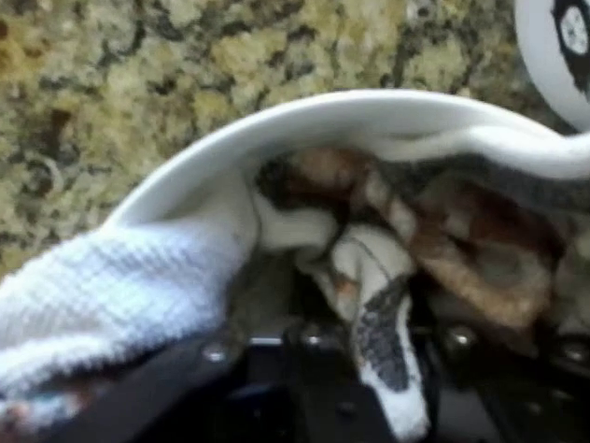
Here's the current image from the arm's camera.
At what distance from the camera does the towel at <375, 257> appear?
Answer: 0.147m.
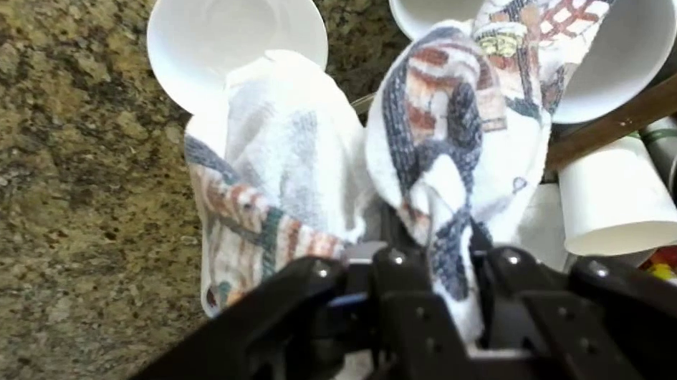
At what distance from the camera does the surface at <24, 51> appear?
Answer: 0.411m.
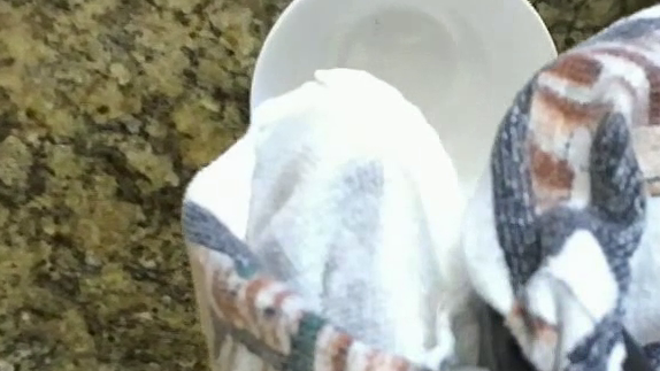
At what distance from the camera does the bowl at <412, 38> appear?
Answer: 0.372m.
